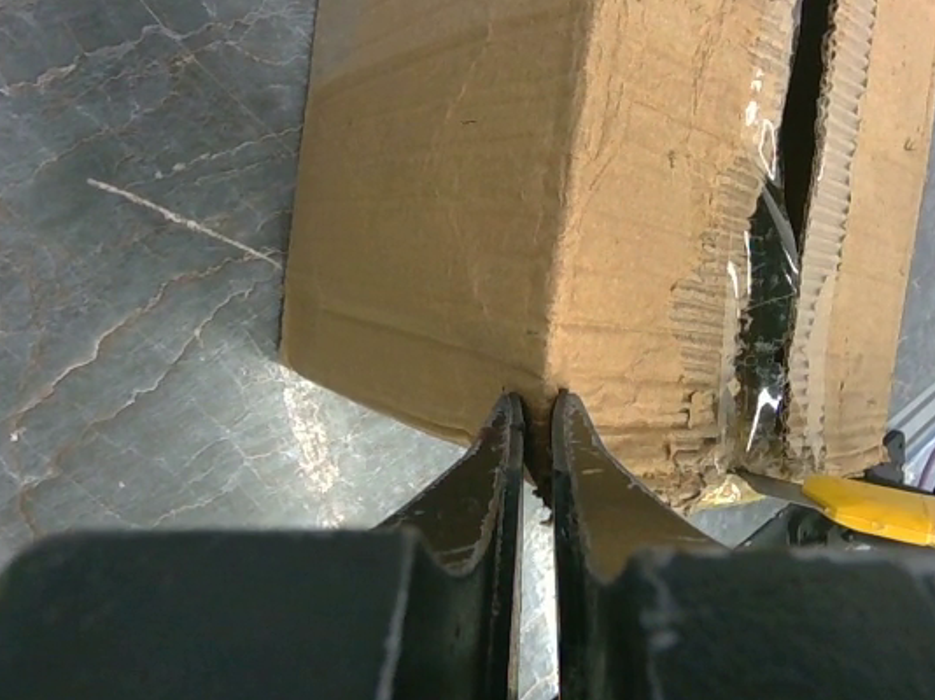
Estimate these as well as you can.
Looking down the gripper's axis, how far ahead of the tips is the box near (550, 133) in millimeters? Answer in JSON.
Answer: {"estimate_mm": 36}
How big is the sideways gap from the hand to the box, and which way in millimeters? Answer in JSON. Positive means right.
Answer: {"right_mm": 3}
